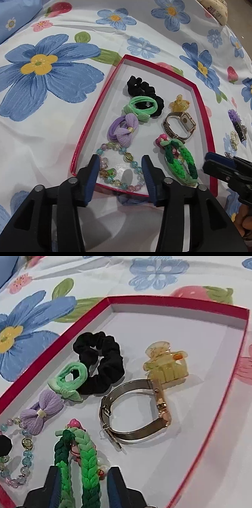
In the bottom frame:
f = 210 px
Question: What's the depth of the point at (16, 448) in this frame? Reply in plain English.
Answer: The depth is 0.189 m.

Question: Distance of the point at (11, 281) from the lens? Reply in plain English.
Answer: Maybe 0.515 m.

Question: Let me check the distance from the point at (11, 281) to the point at (16, 448). Reply in plain English.
Answer: Best guess: 0.543 m.

